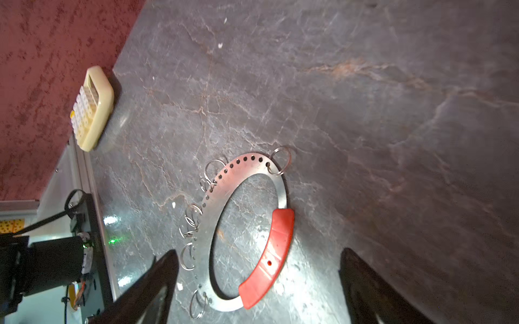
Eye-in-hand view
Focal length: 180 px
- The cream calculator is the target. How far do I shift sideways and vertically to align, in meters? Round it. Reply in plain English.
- Aiming the tool tip at the cream calculator without moving forward requires 0.29 m to the left and 0.01 m up.
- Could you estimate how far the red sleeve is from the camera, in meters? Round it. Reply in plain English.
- The estimated depth of the red sleeve from the camera is 0.14 m.
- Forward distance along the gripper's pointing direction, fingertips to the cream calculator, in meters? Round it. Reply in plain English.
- In the pointing direction, the distance still to close between the jaws and the cream calculator is 0.27 m.
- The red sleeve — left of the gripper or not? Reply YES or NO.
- NO
